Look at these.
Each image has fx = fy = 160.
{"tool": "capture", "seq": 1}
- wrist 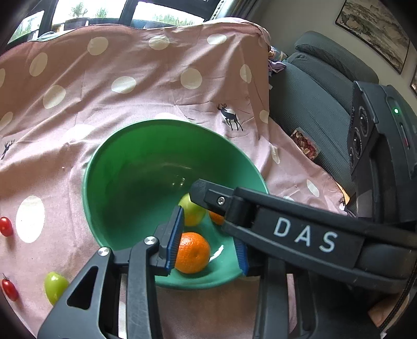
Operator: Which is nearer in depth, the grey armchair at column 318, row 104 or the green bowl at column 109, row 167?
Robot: the green bowl
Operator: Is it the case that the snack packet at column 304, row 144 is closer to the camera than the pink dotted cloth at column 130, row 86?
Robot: no
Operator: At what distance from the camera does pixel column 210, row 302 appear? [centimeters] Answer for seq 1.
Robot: about 13.9 cm
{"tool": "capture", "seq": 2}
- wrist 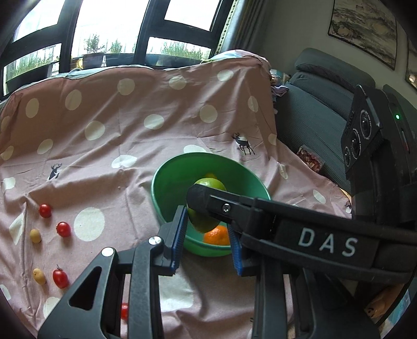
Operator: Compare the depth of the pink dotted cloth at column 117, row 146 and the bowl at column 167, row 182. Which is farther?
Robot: the pink dotted cloth
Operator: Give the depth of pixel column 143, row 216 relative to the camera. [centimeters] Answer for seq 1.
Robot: about 18.7 cm
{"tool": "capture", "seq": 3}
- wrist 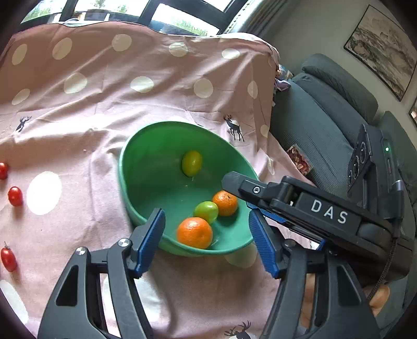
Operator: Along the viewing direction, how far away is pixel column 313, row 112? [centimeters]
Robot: about 62.4 cm
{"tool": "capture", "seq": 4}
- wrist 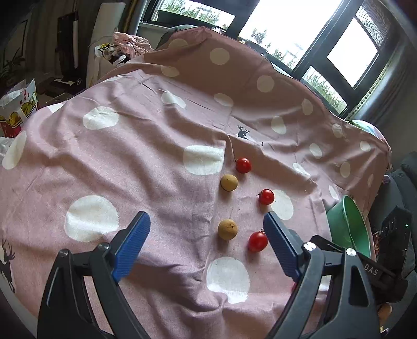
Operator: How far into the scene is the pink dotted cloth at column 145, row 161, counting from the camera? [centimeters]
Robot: about 21.2 cm
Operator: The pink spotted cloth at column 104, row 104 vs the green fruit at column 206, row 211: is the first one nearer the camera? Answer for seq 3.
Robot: no
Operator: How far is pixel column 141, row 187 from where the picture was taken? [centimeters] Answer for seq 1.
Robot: about 20.9 cm
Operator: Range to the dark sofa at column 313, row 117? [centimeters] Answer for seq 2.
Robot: about 62.2 cm
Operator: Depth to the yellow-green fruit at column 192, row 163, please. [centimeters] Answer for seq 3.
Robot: about 27.4 cm
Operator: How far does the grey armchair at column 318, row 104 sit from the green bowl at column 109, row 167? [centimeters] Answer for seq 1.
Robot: about 74.3 cm
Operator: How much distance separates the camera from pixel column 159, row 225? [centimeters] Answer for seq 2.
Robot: about 23.0 cm
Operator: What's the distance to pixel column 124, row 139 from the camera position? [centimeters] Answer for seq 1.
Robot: about 17.2 cm
